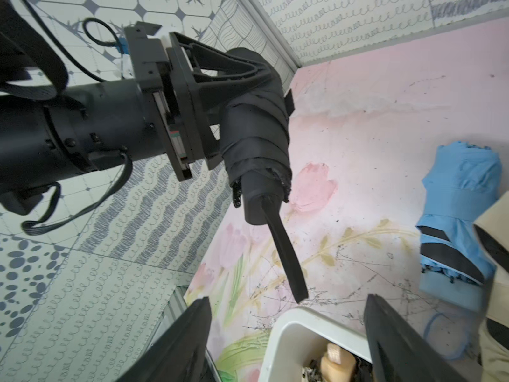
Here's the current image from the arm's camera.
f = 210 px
Q1. Which direction, left or right, aligns the end effector with the white rounded plastic storage box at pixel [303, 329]?
A1. right

Q2. Let me know the depth of the white rounded plastic storage box. (in inches) Digits only.
A2. 7.7

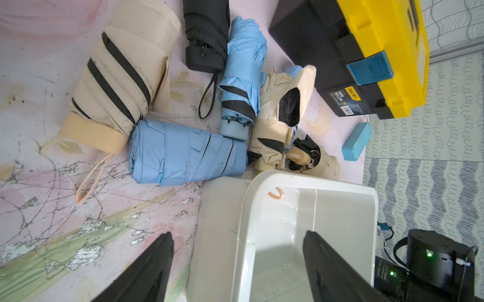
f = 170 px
Q3. Which direction, left or right, aligns the end effector with the yellow-lidded black toolbox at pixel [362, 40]?
A3. right

Q4. Let me know the depth of the white storage box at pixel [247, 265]. (in inches) Digits only.
A4. 5.1

